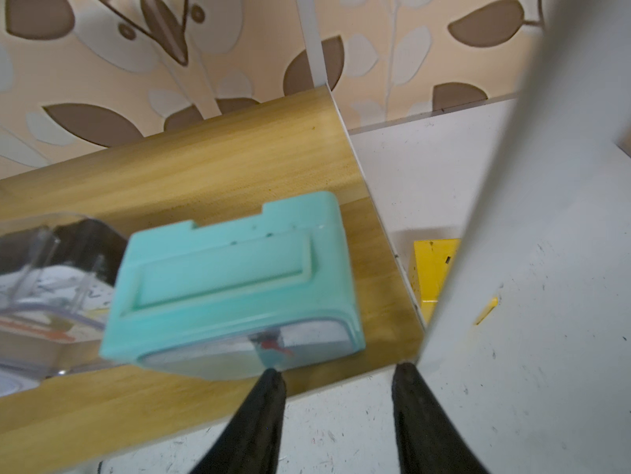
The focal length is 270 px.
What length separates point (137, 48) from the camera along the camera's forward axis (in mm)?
349

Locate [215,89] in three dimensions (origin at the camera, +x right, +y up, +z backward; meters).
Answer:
(-0.145, 0.201, -0.395)

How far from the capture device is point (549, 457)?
0.621ft

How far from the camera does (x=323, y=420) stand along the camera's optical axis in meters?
0.235

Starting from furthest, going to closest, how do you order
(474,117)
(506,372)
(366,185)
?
(474,117), (506,372), (366,185)

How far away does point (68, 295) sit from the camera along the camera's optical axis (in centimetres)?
8.8

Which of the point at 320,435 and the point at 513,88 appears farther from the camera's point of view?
the point at 513,88

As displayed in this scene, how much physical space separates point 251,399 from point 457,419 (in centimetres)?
21.2

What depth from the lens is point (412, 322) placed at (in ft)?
0.353

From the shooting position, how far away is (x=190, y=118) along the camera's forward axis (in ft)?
1.398

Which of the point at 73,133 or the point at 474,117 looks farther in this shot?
the point at 73,133

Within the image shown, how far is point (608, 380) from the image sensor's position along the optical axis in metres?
0.203

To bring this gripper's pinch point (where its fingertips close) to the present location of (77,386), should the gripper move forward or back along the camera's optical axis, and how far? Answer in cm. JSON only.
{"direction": "forward", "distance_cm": 3.2}

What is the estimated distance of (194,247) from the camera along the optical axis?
85 millimetres

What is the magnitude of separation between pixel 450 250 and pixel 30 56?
534 millimetres

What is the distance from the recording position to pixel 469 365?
231mm

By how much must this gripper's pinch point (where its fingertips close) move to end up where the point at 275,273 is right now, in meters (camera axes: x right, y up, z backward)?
(-0.018, 0.040, 0.022)

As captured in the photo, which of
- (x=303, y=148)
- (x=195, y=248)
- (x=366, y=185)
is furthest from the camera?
(x=303, y=148)

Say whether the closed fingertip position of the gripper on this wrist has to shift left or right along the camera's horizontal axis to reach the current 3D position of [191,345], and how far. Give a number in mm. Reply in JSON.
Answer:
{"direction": "left", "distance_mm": 41}

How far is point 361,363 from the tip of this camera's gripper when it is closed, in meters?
0.015

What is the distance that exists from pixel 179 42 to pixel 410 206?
1.164 ft

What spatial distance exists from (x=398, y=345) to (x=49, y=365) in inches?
5.96

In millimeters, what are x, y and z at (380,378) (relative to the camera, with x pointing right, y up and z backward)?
(61, -121, -242)

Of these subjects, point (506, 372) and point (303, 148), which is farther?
point (506, 372)

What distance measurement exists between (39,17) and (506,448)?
0.613 meters

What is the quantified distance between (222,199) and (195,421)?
11.2cm

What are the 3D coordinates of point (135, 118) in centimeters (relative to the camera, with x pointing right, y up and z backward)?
(-27.2, 16.8, -42.1)
